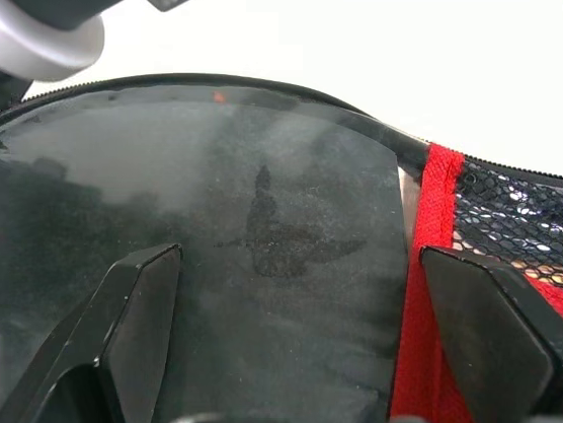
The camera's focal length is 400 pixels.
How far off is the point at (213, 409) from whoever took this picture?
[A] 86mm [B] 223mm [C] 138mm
A
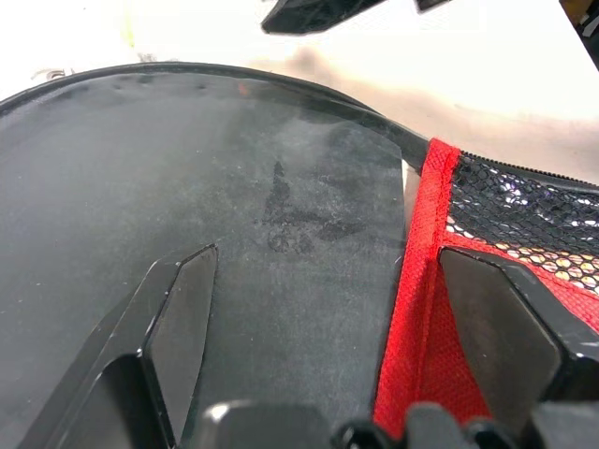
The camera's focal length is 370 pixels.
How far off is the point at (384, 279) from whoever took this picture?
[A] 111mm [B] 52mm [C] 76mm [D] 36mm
A
